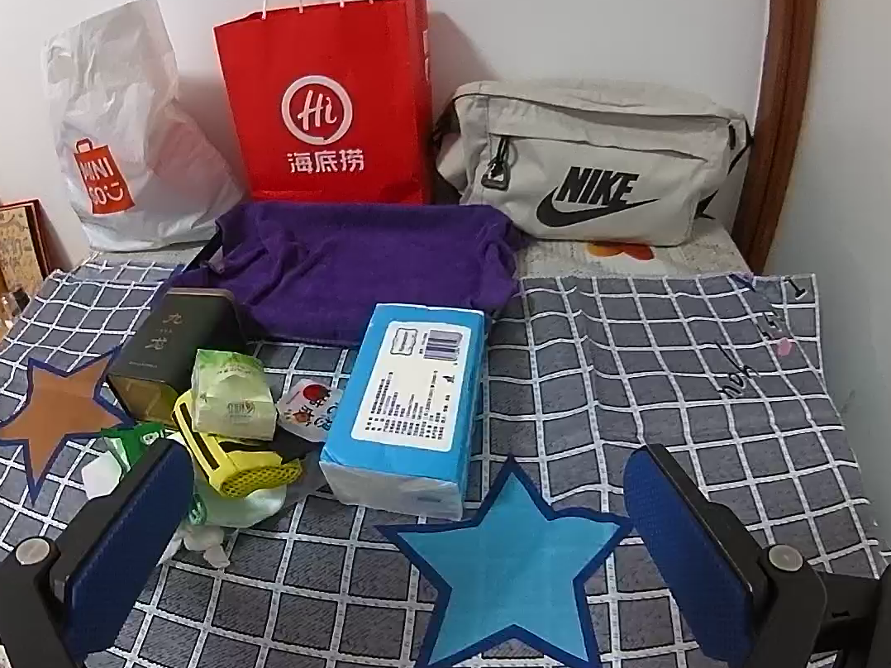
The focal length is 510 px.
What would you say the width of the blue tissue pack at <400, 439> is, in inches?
roughly 3.6 inches
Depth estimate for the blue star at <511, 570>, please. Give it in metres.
roughly 0.283 metres
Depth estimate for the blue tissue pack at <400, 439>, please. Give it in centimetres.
roughly 31.1 centimetres
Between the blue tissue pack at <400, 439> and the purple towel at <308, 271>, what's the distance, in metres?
roughly 0.293 metres
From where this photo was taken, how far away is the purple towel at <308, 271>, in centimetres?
roughly 55.7 centimetres
